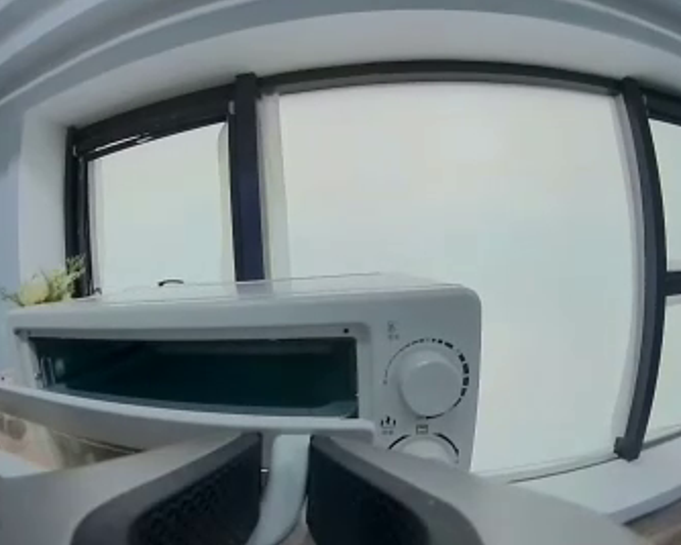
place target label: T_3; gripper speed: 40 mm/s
Query: Could you estimate how far point (351, 207) is from the camera? Round it.
Result: 113 centimeters.
Query: What's the camera depth reading for the handle located at (276, 484)? Round it.
Result: 9 centimeters.
Query: Please report the distance between the lens and point (194, 462). Round it.
Result: 7 centimeters.
Query: What's the z-distance of point (178, 184) from the camera? Round it.
Result: 114 centimeters.
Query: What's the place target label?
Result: T_3
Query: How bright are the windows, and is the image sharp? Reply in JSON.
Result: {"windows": "very bright, washed out", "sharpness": "slightly soft"}
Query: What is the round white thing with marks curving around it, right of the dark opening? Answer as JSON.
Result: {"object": "control knob"}
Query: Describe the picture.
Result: A gripper holds the handle of a white toaster oven's partly open door, with dark-framed windows behind it.
